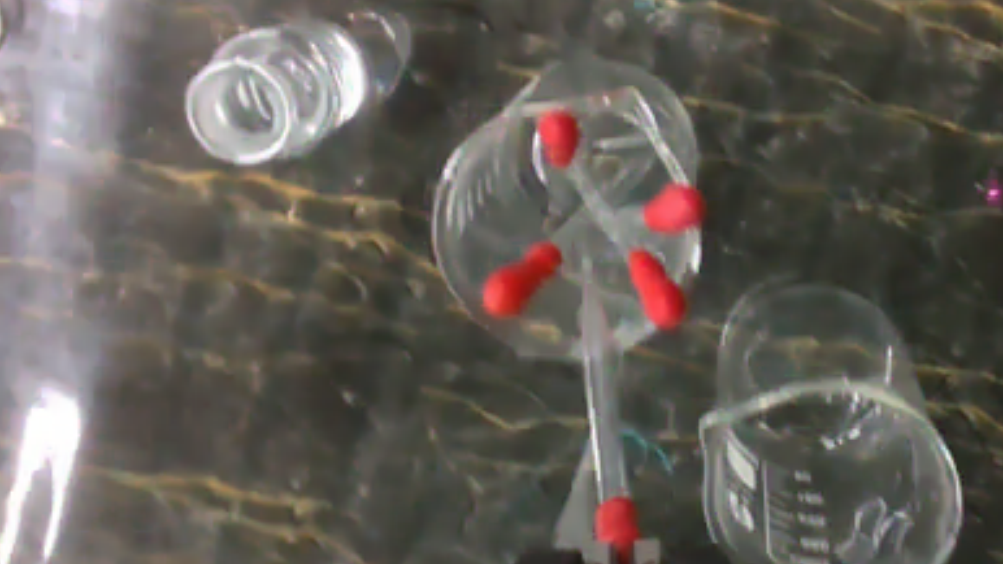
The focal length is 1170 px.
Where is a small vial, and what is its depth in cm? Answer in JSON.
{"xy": [297, 74], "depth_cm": 41.9}
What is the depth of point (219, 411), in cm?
47.3
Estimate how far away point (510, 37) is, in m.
0.420
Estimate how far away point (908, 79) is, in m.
0.416
